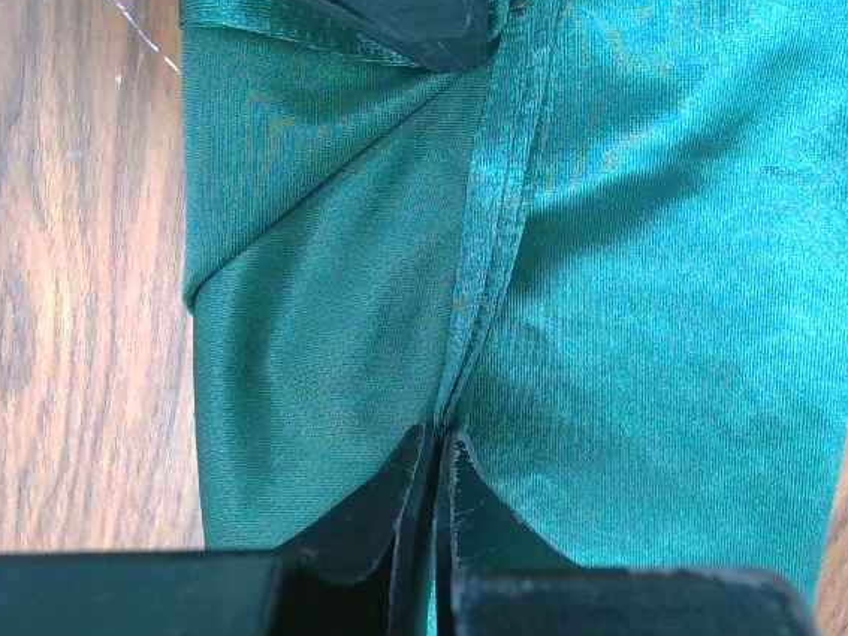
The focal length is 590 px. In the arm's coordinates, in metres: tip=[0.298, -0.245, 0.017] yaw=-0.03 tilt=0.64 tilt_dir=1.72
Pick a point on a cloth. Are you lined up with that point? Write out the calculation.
Cloth: at (593, 250)
Where the gripper would land if it went straight down: (441, 438)
Gap right in the image ≈ 0.037 m
Gap up in the image ≈ 0.048 m
Image right, in the arm's axes = (cos(yaw), sin(yaw)) = (cos(-0.03), sin(-0.03)) = (1.000, -0.030)
Image up, in the arm's axes = (-sin(yaw), cos(yaw)) = (0.030, 1.000)
Move = gap right · image right + gap up · image up = 0.037 · (1.000, -0.030) + 0.048 · (0.030, 1.000) = (0.038, 0.047) m
Target = tip + move = (0.298, -0.245) + (0.038, 0.047) = (0.336, -0.198) m
Length of the move = √(0.038² + 0.047²) = 0.060 m
Lined up (within 0.02 m)? 0.060 ≥ 0.02, so no
